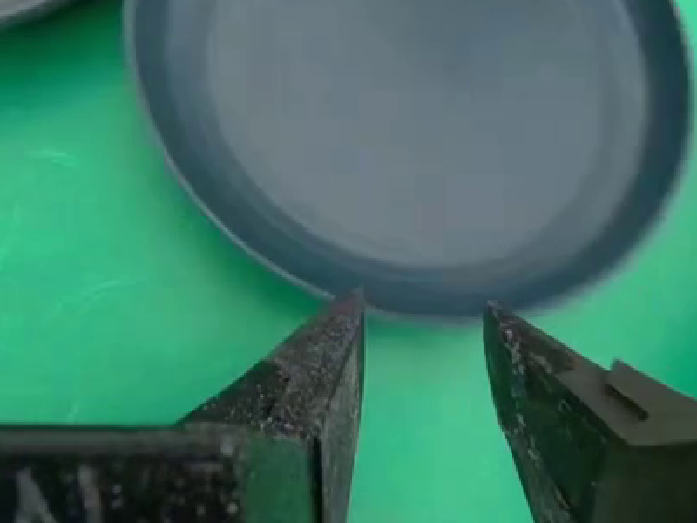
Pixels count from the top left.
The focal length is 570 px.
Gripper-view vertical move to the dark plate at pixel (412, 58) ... Up.
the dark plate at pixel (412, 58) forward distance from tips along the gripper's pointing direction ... 12.1cm.
